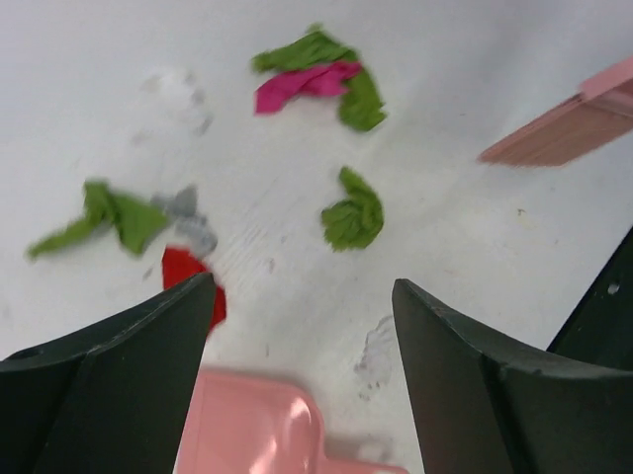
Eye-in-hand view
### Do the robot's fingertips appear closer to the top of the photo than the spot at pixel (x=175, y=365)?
yes

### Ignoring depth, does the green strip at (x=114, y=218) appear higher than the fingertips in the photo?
yes

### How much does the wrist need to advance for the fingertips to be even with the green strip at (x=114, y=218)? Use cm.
approximately 14.9 cm

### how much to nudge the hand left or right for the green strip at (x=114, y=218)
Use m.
left 0.176 m

